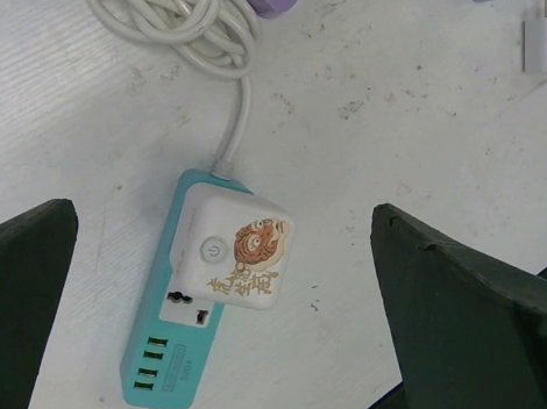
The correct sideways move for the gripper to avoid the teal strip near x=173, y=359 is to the right.
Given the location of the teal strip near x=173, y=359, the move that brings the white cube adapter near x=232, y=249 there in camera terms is 3.9 centimetres to the left, 8.5 centimetres down and 6.5 centimetres forward.
